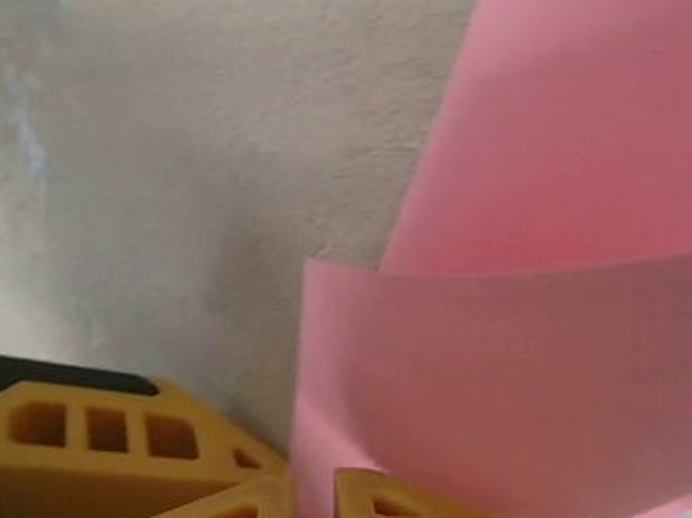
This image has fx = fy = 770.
**the depth at the point at x=673, y=472? Answer in inches. Leave out the unit.**
3.7

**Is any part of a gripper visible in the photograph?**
Yes, it is.

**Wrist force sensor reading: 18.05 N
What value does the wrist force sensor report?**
18.05 N

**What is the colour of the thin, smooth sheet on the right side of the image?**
The sheet is pink.

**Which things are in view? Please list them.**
A curled sheet, gripper fingers, a mottled surface

